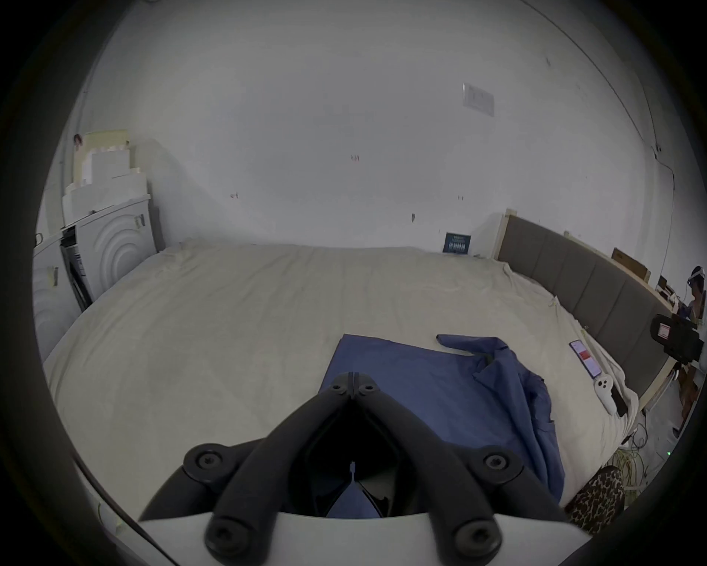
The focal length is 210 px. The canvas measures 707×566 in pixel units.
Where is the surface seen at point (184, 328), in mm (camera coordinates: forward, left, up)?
(418, 435, -116)

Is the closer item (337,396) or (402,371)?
(337,396)

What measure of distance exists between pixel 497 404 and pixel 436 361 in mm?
167

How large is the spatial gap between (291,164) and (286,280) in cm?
63.5

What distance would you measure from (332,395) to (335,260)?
80.9cm

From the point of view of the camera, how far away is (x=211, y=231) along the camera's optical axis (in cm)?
103.7

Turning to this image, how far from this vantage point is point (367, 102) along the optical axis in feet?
2.55

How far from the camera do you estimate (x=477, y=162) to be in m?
0.92

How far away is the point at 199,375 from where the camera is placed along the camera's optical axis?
320 mm

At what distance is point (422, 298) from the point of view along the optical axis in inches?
25.55

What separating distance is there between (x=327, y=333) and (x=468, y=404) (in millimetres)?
344

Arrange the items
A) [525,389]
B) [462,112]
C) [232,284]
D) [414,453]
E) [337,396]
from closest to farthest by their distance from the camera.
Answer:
[414,453], [337,396], [525,389], [232,284], [462,112]

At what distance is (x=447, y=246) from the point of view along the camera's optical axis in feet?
3.77

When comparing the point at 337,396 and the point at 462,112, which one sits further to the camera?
the point at 462,112

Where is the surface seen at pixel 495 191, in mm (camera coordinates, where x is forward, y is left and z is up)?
(991, -852, 550)

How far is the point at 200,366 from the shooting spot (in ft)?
1.11

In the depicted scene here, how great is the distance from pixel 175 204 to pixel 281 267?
942 mm

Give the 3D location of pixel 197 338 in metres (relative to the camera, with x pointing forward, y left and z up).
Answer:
(0.401, 0.372, -0.132)

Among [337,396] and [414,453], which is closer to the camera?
[414,453]

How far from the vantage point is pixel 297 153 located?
2.919 feet

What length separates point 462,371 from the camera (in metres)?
0.39

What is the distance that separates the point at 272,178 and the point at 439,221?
36.32 inches

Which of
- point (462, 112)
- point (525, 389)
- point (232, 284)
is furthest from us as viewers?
point (462, 112)
